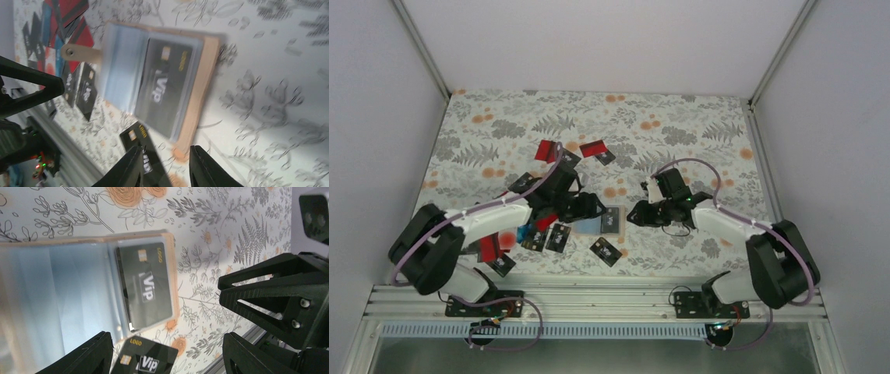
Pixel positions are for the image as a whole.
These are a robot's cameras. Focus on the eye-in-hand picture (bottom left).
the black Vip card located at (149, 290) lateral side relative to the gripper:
left
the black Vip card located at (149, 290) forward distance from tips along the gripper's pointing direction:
9 cm
